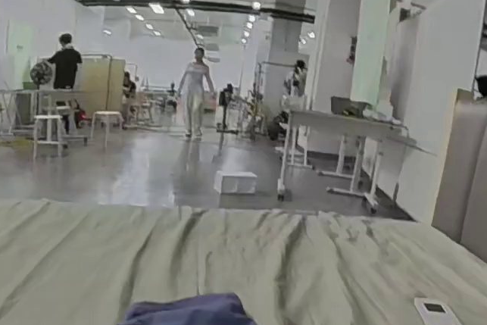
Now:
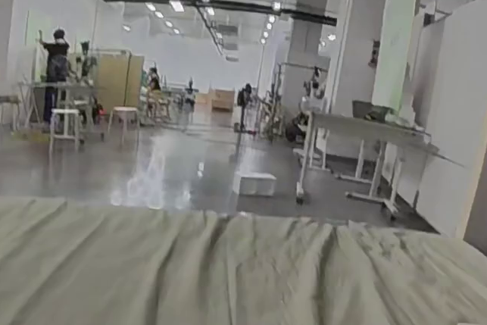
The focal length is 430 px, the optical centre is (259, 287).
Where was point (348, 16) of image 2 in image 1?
[325, 13]
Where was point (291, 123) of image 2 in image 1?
[273, 122]
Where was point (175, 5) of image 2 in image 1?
[155, 7]
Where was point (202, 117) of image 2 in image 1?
[185, 118]
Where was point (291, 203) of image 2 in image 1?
[272, 199]
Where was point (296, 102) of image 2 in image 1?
[277, 101]
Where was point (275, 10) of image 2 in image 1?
[254, 9]
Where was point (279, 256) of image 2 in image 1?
[248, 244]
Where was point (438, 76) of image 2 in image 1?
[414, 69]
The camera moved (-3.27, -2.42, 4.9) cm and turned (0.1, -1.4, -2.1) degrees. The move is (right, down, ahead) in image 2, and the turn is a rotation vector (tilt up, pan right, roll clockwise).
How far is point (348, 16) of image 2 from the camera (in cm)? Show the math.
Same point in image 1: (325, 13)
Lens distortion: too large to triangulate
Depth ~ 489.1 cm
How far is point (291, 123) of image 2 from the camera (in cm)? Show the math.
Same point in image 1: (273, 122)
Lens distortion: too large to triangulate
Depth ~ 658.4 cm
